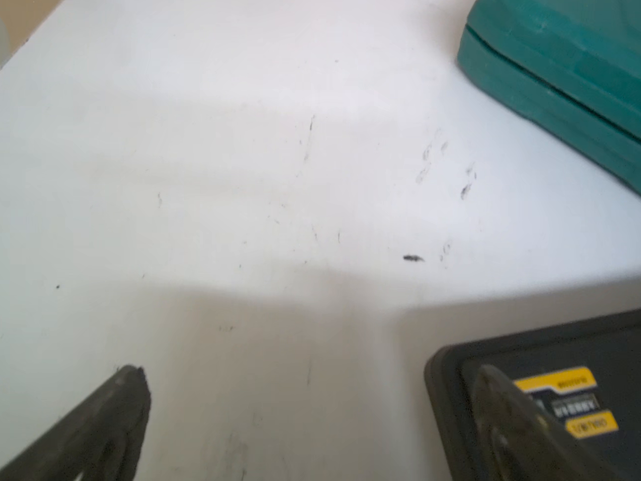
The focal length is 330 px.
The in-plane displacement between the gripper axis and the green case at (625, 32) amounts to 16 centimeters to the right and 8 centimeters up.
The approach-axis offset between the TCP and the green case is 12 centimeters.
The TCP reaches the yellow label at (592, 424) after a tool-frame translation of 9 centimeters to the right, 2 centimeters down and 0 centimeters forward.
